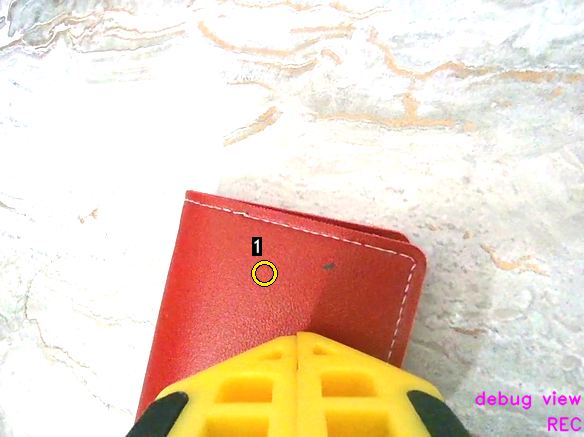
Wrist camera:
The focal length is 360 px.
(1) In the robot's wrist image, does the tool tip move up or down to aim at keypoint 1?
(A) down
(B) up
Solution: B
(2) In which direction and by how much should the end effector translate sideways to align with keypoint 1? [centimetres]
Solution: Left by 0.9 cm
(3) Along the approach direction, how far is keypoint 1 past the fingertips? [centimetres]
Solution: 1.6 cm
